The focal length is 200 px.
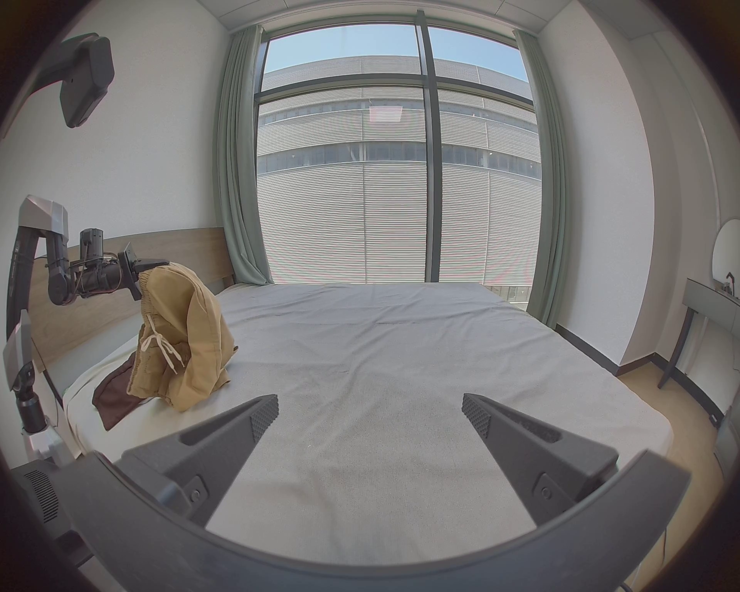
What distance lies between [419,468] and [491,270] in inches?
61.20

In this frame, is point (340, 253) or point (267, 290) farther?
point (340, 253)

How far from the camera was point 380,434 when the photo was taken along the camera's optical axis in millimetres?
337

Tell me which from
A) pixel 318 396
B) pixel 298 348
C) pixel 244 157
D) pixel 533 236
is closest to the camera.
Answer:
pixel 318 396

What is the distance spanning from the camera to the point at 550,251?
3.935ft

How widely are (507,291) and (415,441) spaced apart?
160.8cm

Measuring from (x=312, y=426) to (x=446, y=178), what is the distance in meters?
1.593

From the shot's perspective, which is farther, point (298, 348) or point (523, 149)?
point (523, 149)

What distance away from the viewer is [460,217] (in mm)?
1347

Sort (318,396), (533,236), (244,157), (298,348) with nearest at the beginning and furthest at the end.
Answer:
(318,396), (298,348), (244,157), (533,236)

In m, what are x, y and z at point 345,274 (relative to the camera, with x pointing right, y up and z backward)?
(-0.190, 0.174, -1.578)

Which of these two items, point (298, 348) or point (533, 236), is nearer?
point (298, 348)

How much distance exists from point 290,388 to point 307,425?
0.132 metres

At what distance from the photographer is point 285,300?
3.642 feet

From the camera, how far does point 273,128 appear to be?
48.51 inches

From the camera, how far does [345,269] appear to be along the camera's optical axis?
1566 mm

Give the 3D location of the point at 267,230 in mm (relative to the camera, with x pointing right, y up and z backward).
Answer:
(-820, 526, -1450)

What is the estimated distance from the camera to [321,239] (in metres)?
1.493

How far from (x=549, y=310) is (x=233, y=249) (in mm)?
2521

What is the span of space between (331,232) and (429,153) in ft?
3.107

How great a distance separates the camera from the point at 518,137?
112.6 centimetres

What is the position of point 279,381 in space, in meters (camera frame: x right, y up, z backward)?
(-0.239, -0.226, -0.479)

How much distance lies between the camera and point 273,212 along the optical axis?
141.8 cm
